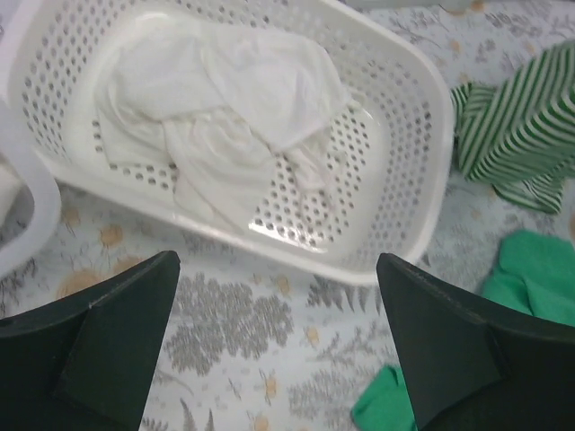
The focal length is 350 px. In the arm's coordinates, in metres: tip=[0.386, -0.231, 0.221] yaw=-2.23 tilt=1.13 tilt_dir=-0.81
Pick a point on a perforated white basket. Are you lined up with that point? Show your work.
Perforated white basket: pixel (396, 141)
Going straight down, the gripper lands at: (214, 282)
Error right in the picture ≈ 0.191 m
Error up in the picture ≈ 0.159 m
Picture right, in the arm's axes = (cos(yaw), sin(yaw)) = (cos(-2.23), sin(-2.23)) = (-0.612, -0.790)
Picture up, in the arm's axes = (-sin(yaw), cos(yaw)) = (0.790, -0.612)
Move = error right × picture right + error up × picture up = 0.191 × (-0.612, -0.790) + 0.159 × (0.790, -0.612) = (0.009, -0.248) m
Goal = tip + move = (0.386, -0.231) + (0.009, -0.248) = (0.395, -0.479) m
Distance to move = √(0.009² + (-0.248)²) = 0.248 m
Lined up (within 0.02 m)? 0.248 ≥ 0.02, so no
